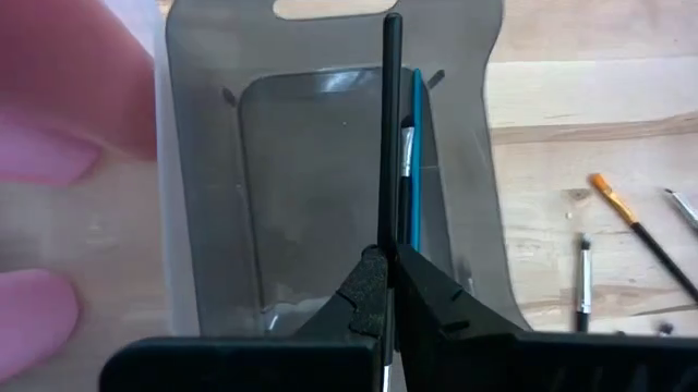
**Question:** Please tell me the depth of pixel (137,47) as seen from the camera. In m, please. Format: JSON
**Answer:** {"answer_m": 0.145}

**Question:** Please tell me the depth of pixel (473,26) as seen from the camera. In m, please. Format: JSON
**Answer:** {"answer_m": 0.234}

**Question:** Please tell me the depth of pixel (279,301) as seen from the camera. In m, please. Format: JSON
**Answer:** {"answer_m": 0.214}

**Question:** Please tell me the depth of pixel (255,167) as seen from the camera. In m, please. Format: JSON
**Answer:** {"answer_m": 0.216}

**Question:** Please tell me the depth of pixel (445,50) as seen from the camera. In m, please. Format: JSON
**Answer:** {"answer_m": 0.231}

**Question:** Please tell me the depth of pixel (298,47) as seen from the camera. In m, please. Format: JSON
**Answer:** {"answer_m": 0.221}

